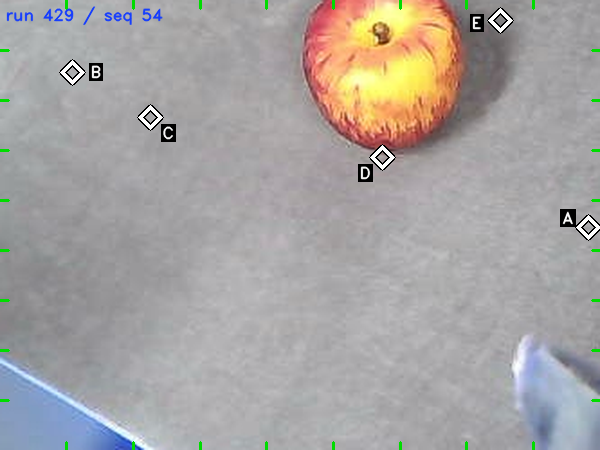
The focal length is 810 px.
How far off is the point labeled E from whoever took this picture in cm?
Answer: 40.6
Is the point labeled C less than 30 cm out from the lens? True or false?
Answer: False
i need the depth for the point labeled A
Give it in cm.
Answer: 35.7
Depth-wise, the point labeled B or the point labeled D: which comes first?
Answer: point labeled D
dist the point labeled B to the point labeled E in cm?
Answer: 23.7
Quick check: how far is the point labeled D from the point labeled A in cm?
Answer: 9.6
